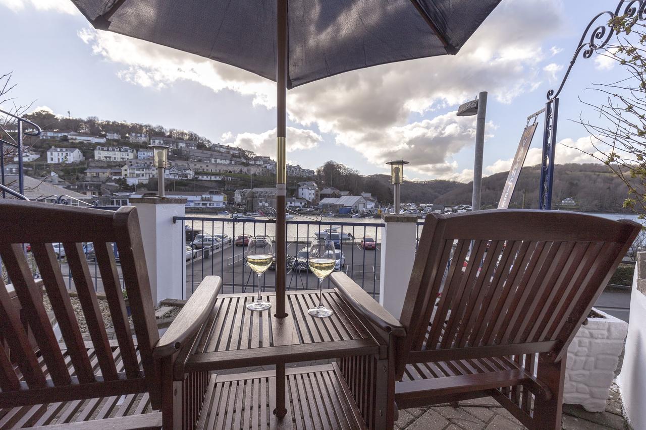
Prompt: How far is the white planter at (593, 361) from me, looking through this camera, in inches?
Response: Somewhere near 47.1 inches.

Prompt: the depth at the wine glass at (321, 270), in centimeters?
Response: I'd estimate 97.3 centimeters.

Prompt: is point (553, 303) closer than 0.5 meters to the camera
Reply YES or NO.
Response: NO

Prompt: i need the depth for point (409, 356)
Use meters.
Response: Somewhere near 0.833 meters.

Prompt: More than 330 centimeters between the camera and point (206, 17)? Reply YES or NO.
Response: NO

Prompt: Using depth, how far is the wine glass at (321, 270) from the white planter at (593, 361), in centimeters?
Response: Roughly 107.6 centimeters in a straight line.

